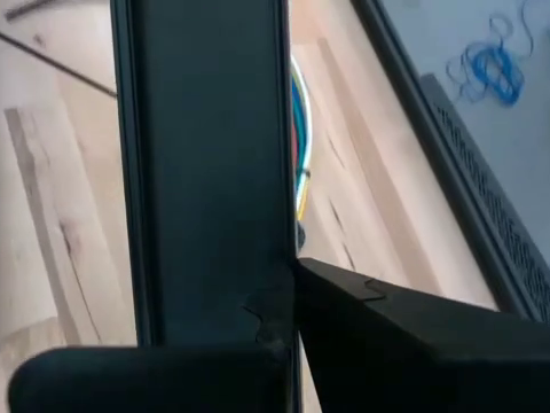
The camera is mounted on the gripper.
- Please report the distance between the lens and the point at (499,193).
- 771 mm.
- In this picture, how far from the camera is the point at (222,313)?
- 115 mm.
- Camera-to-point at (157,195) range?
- 113 mm.
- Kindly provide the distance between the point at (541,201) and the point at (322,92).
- 1666 mm.
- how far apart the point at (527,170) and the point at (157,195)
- 1922 mm.
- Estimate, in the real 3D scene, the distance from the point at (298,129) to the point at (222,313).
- 257 mm.
